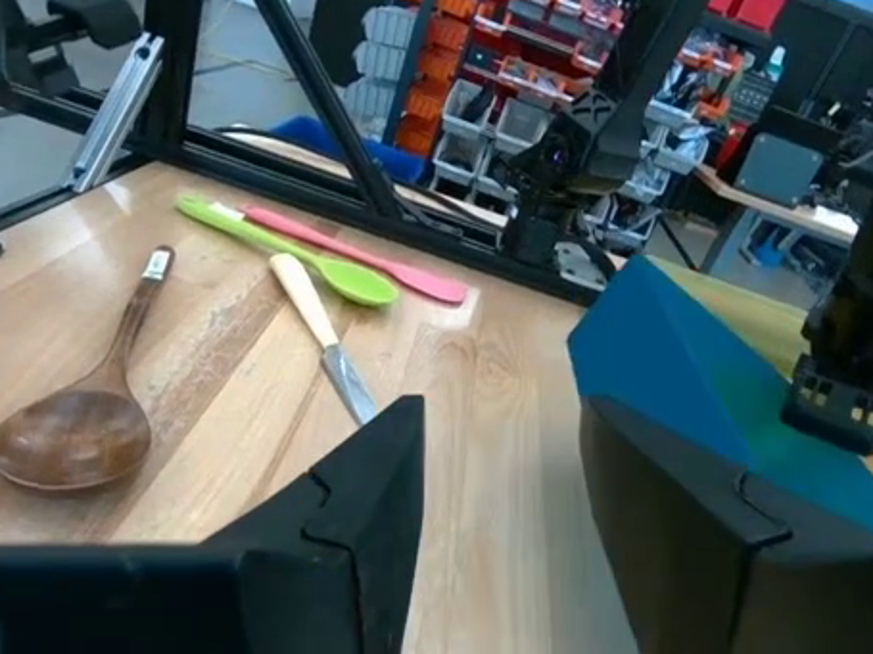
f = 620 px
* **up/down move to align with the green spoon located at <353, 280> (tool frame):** 8cm down
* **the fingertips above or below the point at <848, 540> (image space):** above
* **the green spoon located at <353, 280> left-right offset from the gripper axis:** 8cm left
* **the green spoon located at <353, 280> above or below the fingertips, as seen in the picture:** above
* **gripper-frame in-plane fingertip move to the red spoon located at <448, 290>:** 1cm left, 11cm down
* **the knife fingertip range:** 36cm
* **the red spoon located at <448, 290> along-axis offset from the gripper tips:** 39cm
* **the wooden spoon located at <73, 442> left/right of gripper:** left
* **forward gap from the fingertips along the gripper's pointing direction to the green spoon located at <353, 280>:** 35cm
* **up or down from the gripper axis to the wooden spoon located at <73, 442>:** down
